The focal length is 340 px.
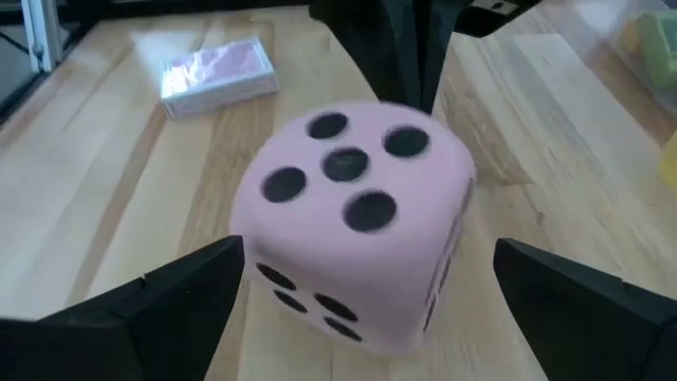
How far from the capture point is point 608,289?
71mm

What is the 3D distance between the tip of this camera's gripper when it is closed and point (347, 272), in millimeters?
15

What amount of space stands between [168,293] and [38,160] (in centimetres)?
27.1

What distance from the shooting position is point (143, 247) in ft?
0.664

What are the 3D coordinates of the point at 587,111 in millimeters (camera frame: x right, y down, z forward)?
(184, -59, 254)

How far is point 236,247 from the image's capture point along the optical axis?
102mm

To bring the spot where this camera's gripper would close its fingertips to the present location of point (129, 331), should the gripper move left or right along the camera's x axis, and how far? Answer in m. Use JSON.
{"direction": "left", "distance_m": 0.046}

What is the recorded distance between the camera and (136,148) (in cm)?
25.8

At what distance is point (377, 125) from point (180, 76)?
0.225 meters

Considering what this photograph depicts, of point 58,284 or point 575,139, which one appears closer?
point 58,284

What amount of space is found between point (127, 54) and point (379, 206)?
0.368 m

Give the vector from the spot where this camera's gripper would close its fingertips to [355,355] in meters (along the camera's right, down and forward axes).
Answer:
(-0.003, 0.057, 0.049)

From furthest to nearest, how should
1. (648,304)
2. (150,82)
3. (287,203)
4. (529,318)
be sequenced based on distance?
1. (150,82)
2. (287,203)
3. (529,318)
4. (648,304)

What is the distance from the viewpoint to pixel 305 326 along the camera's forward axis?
0.550 feet

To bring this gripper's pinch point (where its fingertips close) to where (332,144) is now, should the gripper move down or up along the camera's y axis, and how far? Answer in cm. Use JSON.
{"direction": "up", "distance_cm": 3.5}

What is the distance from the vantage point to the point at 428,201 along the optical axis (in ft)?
0.329

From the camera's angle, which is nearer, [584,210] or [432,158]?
[432,158]

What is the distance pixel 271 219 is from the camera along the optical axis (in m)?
0.111

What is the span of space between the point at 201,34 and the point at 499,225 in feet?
1.151

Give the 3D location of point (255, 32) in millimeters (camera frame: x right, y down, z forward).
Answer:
(-89, -168, 364)

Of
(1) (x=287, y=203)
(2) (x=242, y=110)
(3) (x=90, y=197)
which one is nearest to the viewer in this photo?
(1) (x=287, y=203)

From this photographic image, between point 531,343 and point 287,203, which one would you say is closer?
point 531,343

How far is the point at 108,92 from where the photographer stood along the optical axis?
30.9cm

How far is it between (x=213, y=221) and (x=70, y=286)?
0.269 feet

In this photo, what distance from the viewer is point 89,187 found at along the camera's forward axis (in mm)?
235

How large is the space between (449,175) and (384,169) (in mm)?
20

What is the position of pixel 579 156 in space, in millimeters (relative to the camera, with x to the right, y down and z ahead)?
(159, -23, 226)
